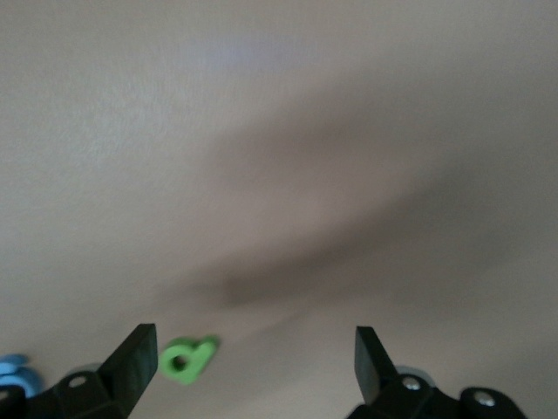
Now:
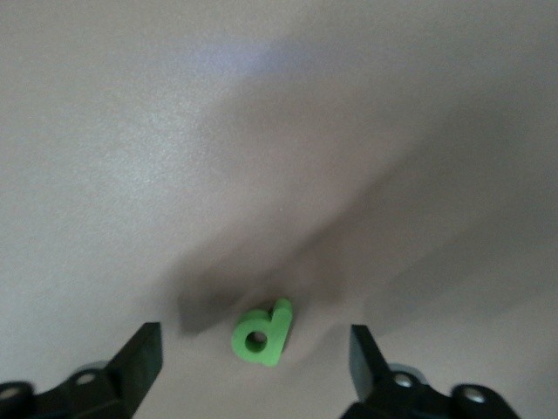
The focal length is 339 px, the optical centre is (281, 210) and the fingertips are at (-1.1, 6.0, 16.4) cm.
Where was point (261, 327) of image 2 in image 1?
[187, 353]
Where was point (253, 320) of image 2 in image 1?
[182, 346]
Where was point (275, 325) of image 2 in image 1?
[198, 354]
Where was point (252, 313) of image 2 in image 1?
[183, 340]
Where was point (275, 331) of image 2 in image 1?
[196, 359]
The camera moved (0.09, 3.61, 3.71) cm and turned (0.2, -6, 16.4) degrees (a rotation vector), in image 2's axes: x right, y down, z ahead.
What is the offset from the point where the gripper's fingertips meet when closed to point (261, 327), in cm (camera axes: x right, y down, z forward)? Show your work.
Same point in image 1: (187, 353)
Lens distortion: small
Without the rotation = (187, 353) rotated by (-0.2, 6, -16.4) degrees = (267, 367)
Shift in y = 367 - 327 = 40 px
Pixels from centre = 367 - 210 = 157 px
Depth = (focal length * move down - pixels from centre * move ahead) / shift = (339 * 3.61 - 157 * 3.71) / 40 = (1223.79 - 582.47) / 40 = 641.32 / 40 = 16.0 cm
Right of the camera = (x - centre x) * depth / focal length = (261 - 281) * 16.0 / 339 = -0.9 cm
Down from the camera = (y - centre y) * depth / focal length = (327 - 210) * 16.0 / 339 = 5.5 cm
From the fingertips = (right, down, depth) - fingertips = (-0.9, 5.5, 16.0) - (-1.1, 6.0, 16.4) = (0.2, -0.5, -0.4) cm
Would the fingertips close on that exact spot? yes
